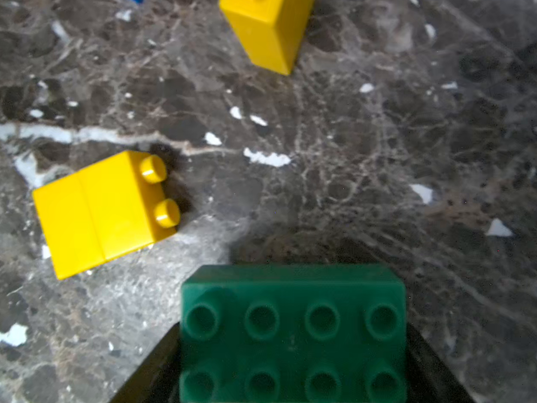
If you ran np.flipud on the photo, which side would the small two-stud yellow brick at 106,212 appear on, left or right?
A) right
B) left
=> B
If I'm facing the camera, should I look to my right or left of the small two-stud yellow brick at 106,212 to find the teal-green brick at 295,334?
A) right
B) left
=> B
